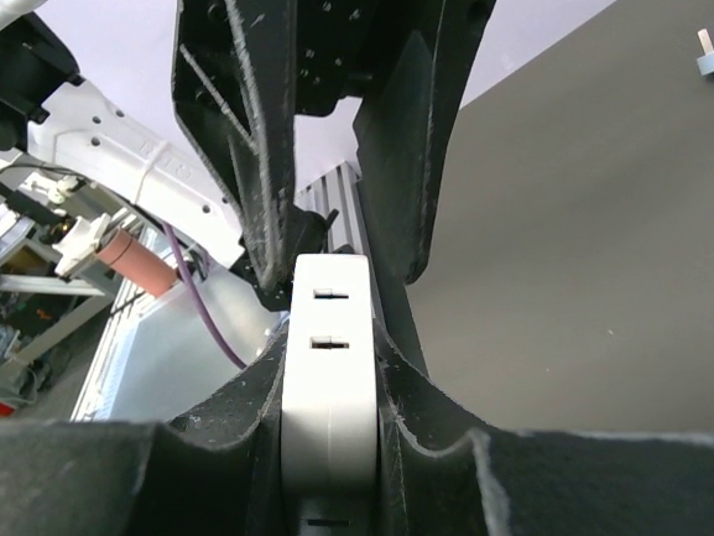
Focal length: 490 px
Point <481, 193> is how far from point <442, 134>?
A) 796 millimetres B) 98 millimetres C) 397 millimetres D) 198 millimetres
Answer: C
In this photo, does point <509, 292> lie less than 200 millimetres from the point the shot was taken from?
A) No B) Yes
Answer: A
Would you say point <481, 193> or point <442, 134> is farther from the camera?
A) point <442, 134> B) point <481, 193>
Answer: B
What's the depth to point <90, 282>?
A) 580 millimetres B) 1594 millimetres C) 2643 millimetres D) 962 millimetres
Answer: C
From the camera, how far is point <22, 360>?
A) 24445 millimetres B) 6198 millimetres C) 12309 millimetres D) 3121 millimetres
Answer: D
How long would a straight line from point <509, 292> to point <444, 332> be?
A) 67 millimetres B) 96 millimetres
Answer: A
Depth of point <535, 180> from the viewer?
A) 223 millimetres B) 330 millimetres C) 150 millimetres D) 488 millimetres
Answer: D
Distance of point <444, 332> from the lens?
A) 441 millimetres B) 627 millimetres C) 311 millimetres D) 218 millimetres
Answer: A
